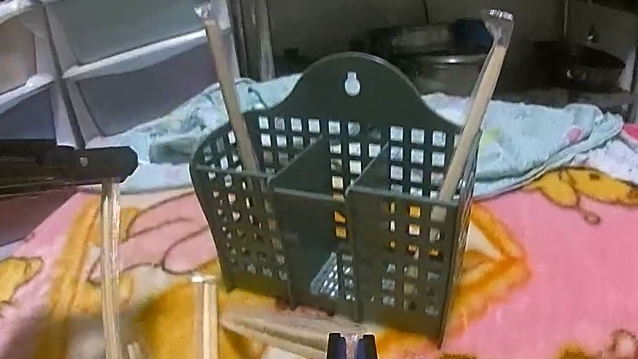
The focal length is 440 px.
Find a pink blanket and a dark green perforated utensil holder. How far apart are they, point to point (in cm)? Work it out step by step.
Pink blanket: at (621, 337), depth ≈ 25.7 cm
Dark green perforated utensil holder: at (344, 224), depth ≈ 25.5 cm
Gap across the image ≈ 20.7 cm
Depth gap = 25.7 − 25.5 = 0.2 cm
Distance = √(gap across the image² + depth gap²) = √(20.7² + 0.2²) = 20.7 cm
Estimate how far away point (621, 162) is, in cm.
46.2
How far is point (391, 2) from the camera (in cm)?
111.2
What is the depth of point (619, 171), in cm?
43.6
